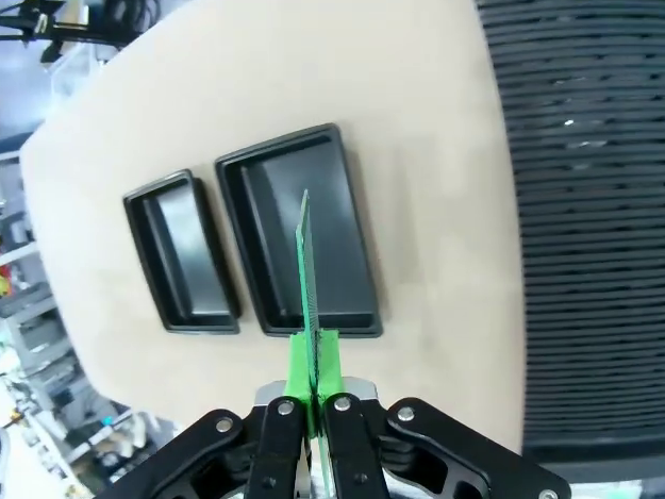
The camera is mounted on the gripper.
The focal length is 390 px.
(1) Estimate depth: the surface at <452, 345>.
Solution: 33.9 centimeters
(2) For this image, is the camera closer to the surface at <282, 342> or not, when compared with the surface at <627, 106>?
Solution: no
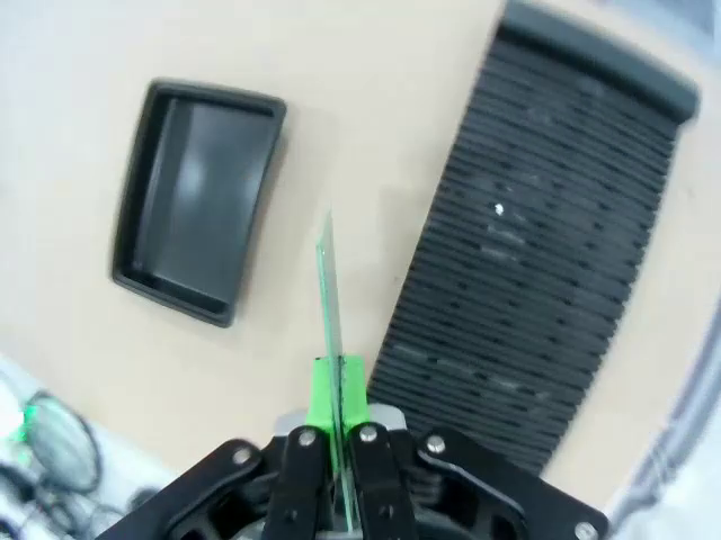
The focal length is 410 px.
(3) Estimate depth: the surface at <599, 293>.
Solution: 28.6 centimeters
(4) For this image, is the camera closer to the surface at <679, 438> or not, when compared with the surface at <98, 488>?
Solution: yes
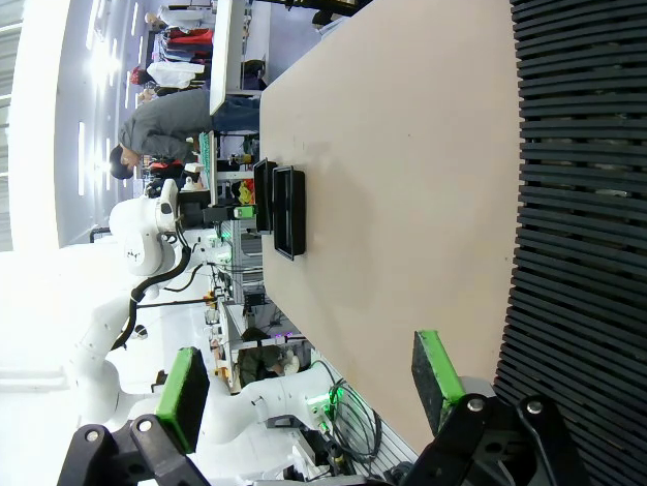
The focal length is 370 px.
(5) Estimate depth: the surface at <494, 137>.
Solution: 29.5 centimeters
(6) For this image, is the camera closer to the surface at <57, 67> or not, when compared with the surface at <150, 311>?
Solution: no
